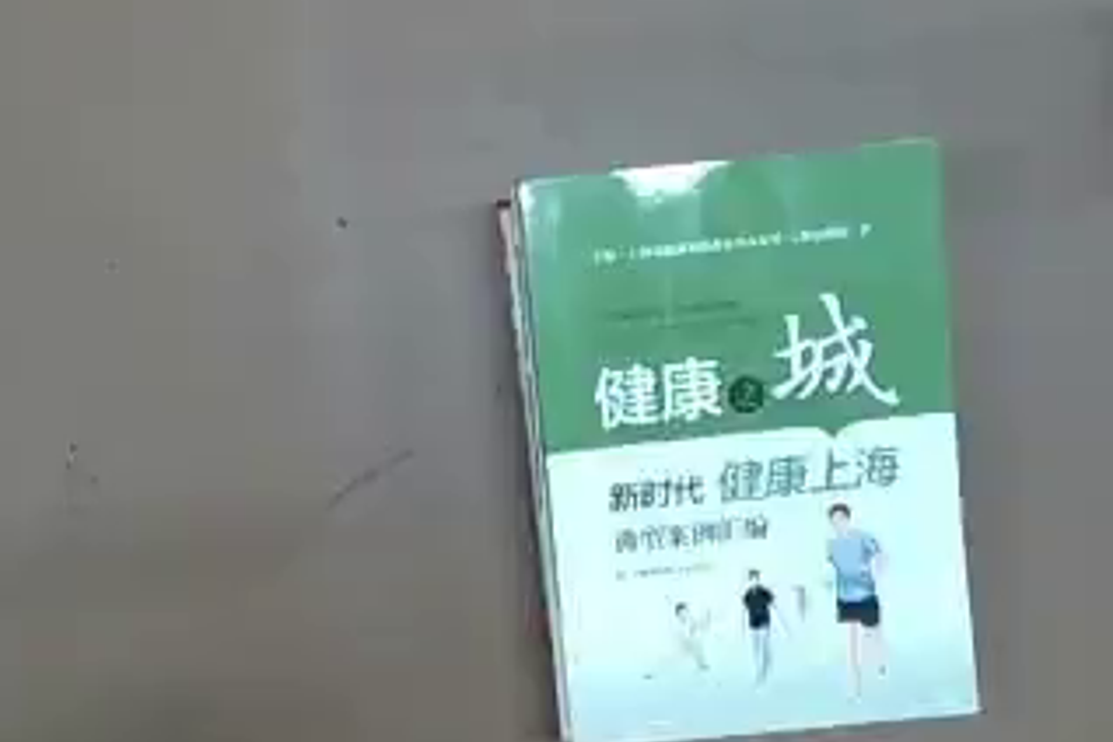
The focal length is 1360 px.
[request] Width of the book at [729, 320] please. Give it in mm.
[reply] 178 mm
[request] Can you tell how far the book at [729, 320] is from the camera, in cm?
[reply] 55.8 cm
